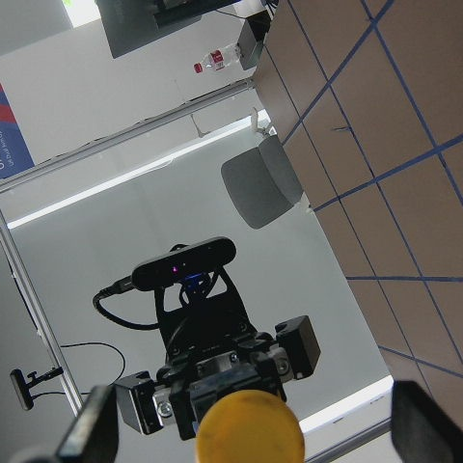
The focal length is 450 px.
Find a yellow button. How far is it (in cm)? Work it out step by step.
Position in the image: (249, 426)
Endpoints: (200, 426), (298, 426)
Size in pixels = 298 - 200 = 98 px
Real size: about 3.7 cm
Depth = focal length * real size / size in pixels = 450 * 3.7 / 98 = 17.0 cm
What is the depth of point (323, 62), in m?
0.98
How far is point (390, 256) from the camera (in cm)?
108.6
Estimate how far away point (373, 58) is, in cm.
80.5
